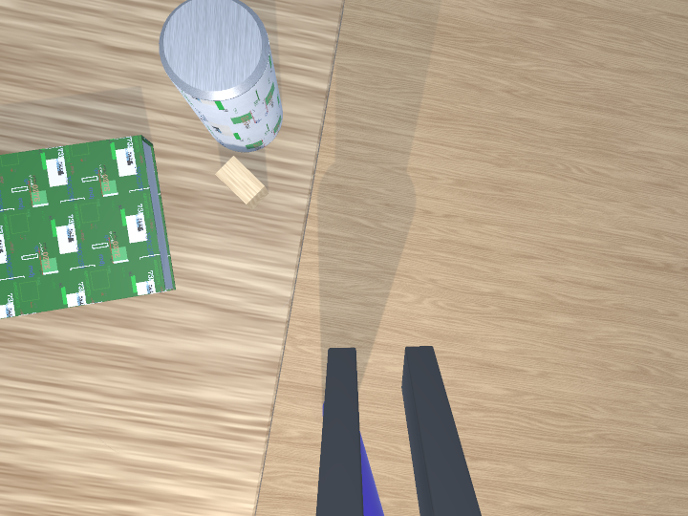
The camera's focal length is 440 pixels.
1. Checking: how far is the book @ (81,226) from my camera right now (metres)? Leave out the unit.
0.35
2. Distance of the surface at (527,348) from the lens (metres)? Leave out the unit.
1.35
3. The can @ (224,71) is it farther from camera than the block @ (242,182)? Return a boolean.
False
4. Estimate the distance from the camera to the surface at (497,23). Answer in metres. Leave out the unit.
1.38
5. Depth of the surface at (533,114) from the viewer (metres)? Leave out the unit.
1.37
6. Work out how far the surface at (470,195) is from the camera's viewpoint. Answer in metres. Leave out the unit.
1.35
7. Let me know the depth of the surface at (348,66). Answer in metres. Leave out the unit.
1.34
8. I need the actual distance from the surface at (470,195) to the block @ (242,182), not the on-screen one. Answer in metres. Leave out the unit.
1.11
